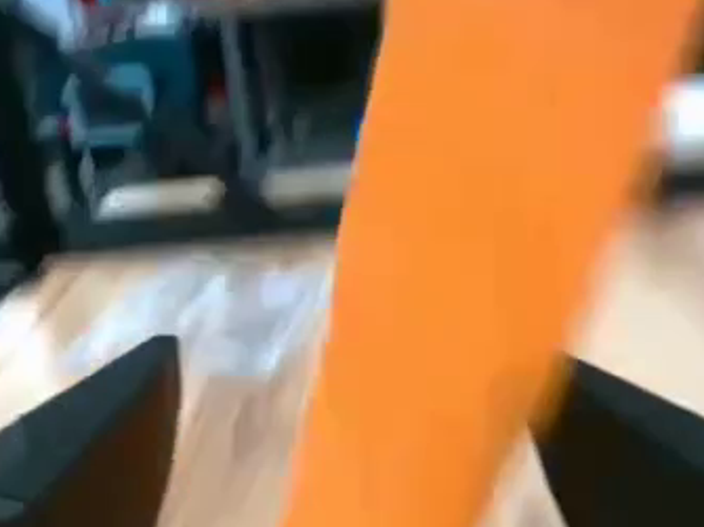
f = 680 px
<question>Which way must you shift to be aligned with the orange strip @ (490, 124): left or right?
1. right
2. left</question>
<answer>1.</answer>
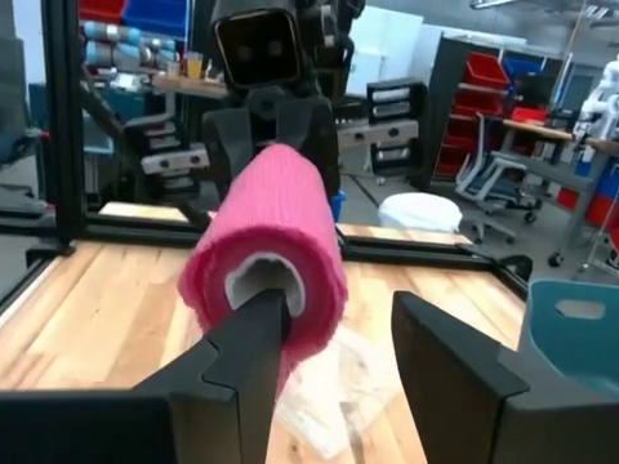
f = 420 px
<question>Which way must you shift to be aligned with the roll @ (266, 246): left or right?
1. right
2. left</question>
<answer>2.</answer>
